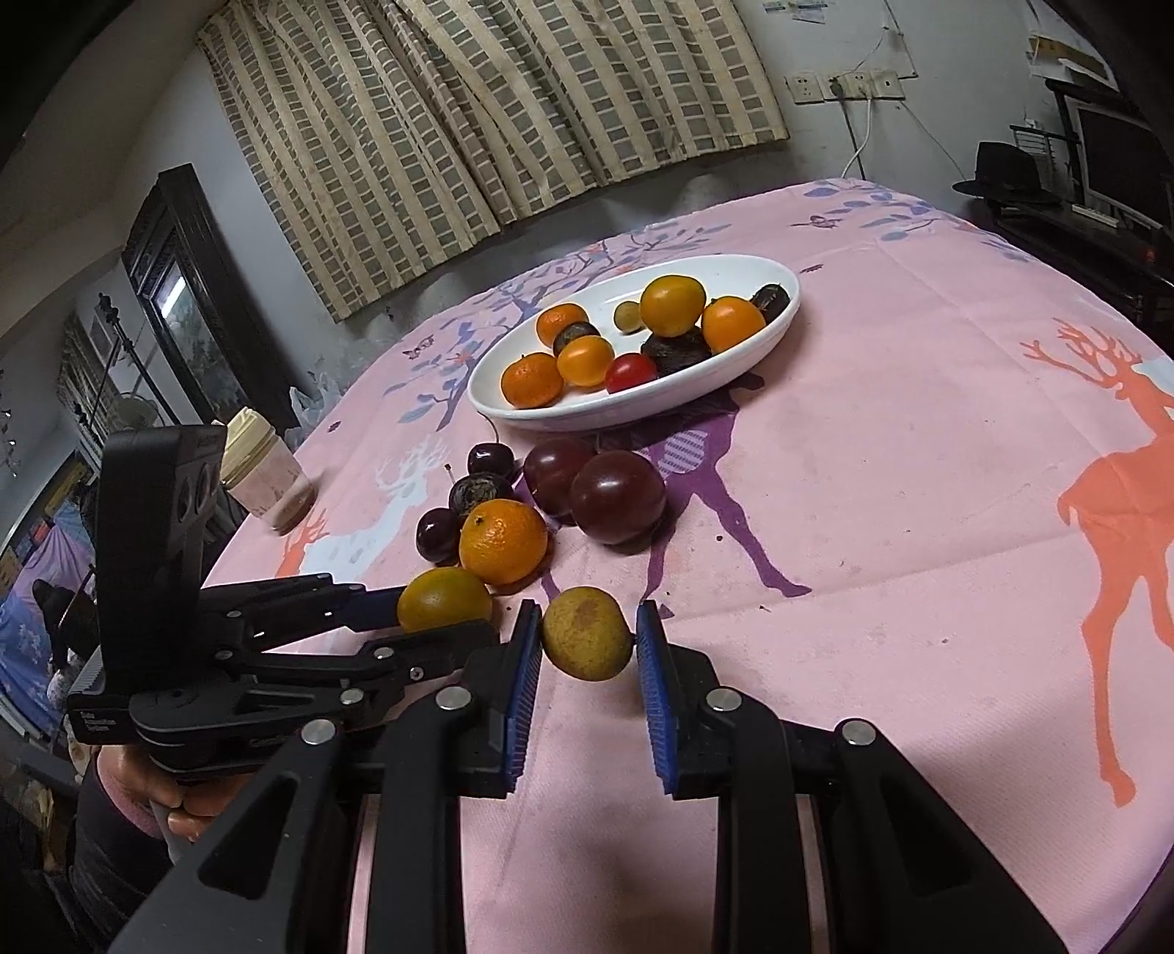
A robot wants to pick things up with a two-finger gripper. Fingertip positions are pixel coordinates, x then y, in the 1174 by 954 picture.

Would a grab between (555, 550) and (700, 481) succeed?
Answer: Yes

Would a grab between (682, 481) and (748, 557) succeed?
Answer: No

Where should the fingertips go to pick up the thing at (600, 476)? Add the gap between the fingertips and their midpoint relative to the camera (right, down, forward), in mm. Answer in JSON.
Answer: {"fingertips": [[572, 545], [682, 488]], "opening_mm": 54, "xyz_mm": [16, 8, 198]}

